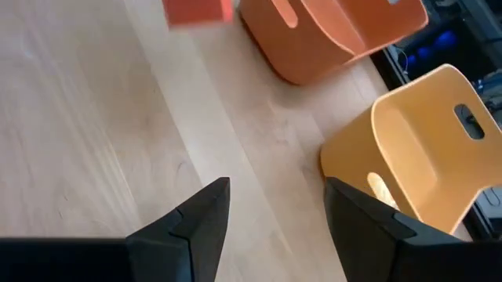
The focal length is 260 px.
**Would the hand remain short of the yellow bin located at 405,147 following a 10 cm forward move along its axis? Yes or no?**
yes

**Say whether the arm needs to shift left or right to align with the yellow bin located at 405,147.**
right

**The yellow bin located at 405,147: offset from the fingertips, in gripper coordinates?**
right 18.0 cm / down 6.1 cm / forward 19.9 cm

